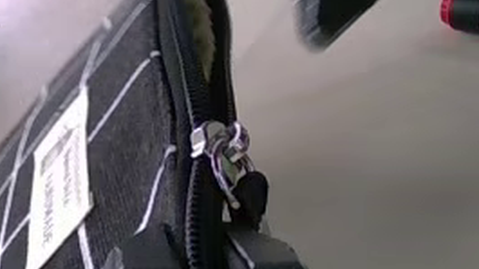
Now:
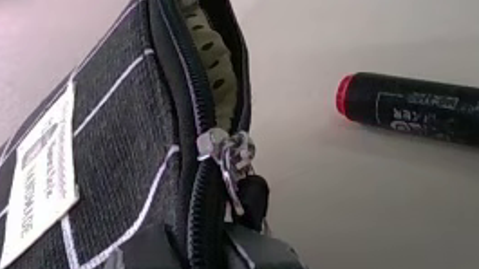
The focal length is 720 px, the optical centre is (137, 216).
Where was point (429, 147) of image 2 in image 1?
out of view
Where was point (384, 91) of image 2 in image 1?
out of view
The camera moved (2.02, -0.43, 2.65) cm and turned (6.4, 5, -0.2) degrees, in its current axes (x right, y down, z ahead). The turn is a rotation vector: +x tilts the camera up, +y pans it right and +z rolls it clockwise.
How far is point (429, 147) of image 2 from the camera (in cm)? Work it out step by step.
In image 1: out of view, so can't triangulate
Depth ≈ 24.1 cm
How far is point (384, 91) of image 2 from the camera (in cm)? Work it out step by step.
In image 1: out of view, so can't triangulate
Depth ≈ 24.5 cm
